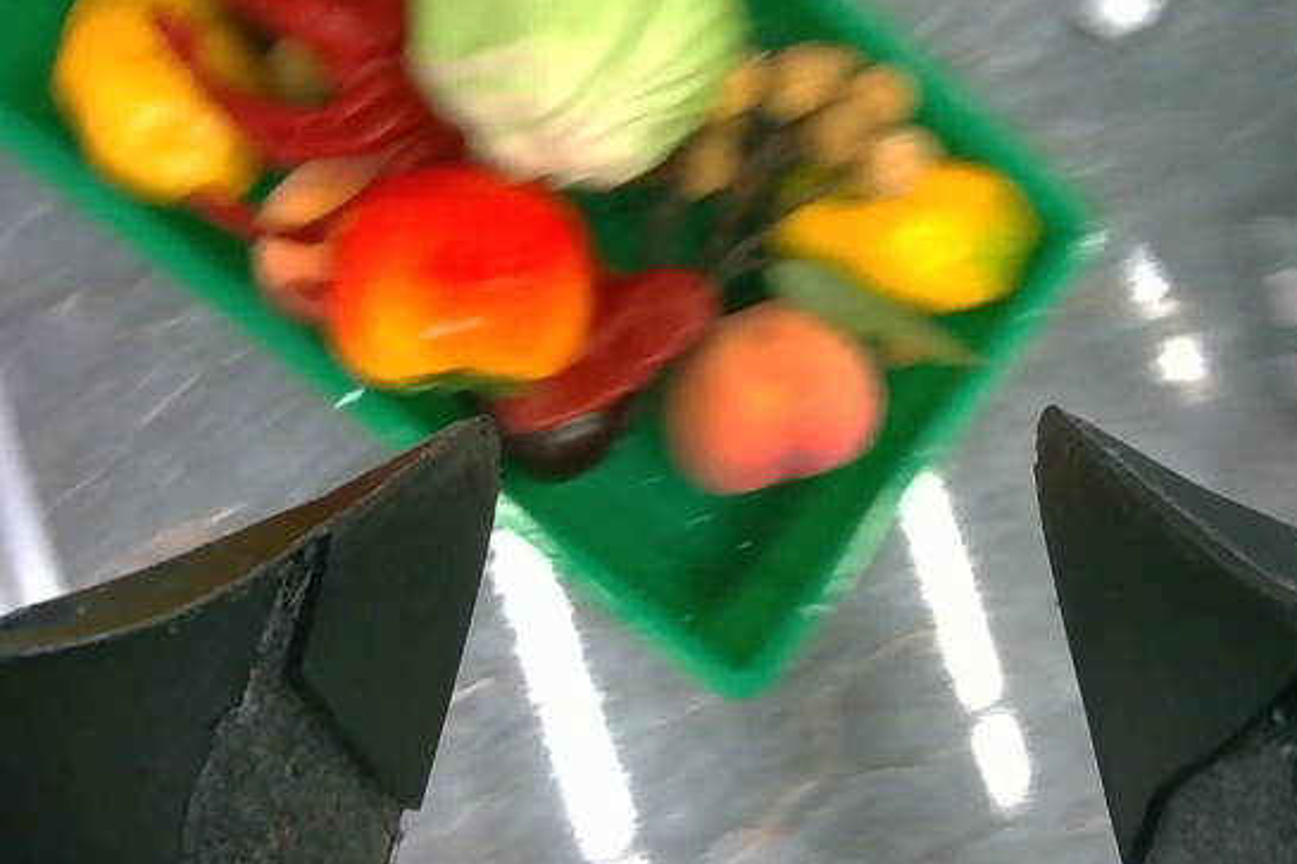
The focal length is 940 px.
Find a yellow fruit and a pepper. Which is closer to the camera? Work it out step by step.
Yellow fruit: at (943, 246), depth ≈ 37.2 cm
Pepper: at (146, 120), depth ≈ 31.5 cm
Depths: 31.5 < 37.2
Closer: pepper
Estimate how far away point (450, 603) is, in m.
0.126
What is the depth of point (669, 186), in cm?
35.7
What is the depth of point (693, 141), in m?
0.353
